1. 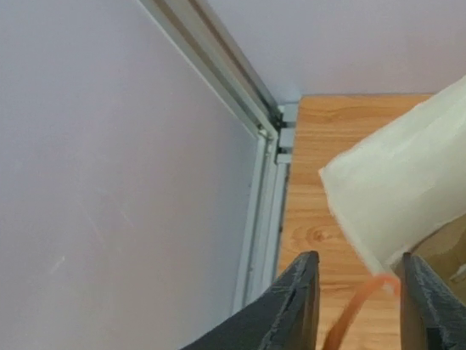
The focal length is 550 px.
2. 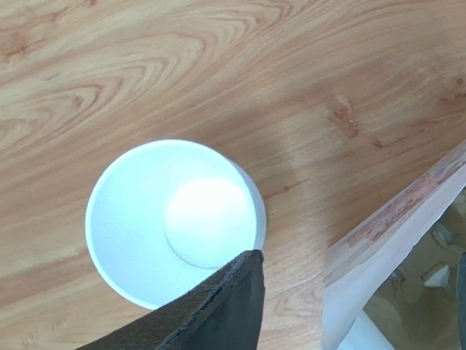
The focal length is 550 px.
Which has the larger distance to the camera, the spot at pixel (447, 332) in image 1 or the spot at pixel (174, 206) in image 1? The spot at pixel (174, 206) in image 1.
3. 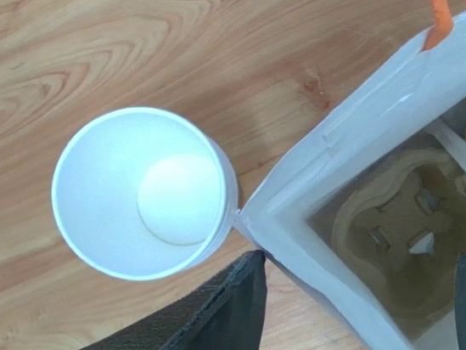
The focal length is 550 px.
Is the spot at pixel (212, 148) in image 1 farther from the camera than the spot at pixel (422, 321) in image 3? Yes.
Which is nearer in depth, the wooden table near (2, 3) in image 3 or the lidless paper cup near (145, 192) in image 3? The lidless paper cup.
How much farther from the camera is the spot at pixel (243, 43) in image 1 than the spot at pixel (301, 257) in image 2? 11 centimeters.
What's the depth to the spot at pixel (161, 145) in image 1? 47 centimeters.
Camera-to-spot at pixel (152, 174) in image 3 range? 39 centimeters.
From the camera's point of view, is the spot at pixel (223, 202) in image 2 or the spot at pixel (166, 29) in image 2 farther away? The spot at pixel (166, 29) in image 2.
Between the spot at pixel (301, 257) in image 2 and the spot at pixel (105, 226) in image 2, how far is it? 16 centimeters.
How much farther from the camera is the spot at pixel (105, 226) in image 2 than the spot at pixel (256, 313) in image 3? 18 centimeters.
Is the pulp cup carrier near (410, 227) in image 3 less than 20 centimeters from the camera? No.
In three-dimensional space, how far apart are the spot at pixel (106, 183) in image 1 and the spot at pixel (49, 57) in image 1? 9 centimeters.
